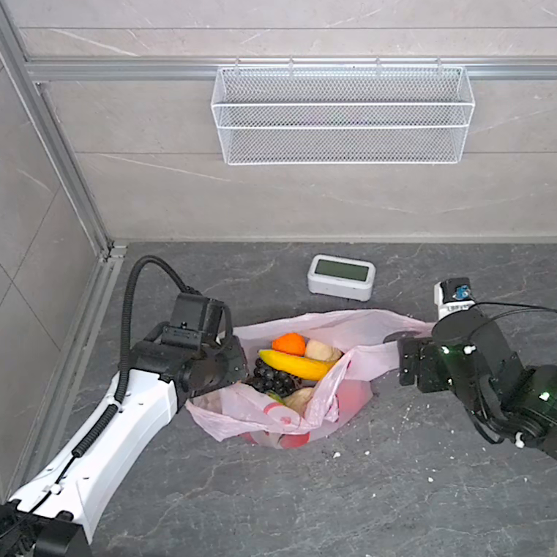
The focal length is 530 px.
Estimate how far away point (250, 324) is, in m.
0.843
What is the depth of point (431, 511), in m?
0.853
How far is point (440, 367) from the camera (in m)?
0.670
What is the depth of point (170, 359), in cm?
59.2
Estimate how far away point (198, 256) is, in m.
1.211
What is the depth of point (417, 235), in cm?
126.3
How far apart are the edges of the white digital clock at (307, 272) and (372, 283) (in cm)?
13.9
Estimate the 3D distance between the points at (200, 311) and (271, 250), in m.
0.578
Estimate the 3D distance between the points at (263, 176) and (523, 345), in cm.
64.1
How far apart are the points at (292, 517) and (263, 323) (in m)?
0.310
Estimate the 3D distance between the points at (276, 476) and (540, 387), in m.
0.509
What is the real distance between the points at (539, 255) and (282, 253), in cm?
58.5
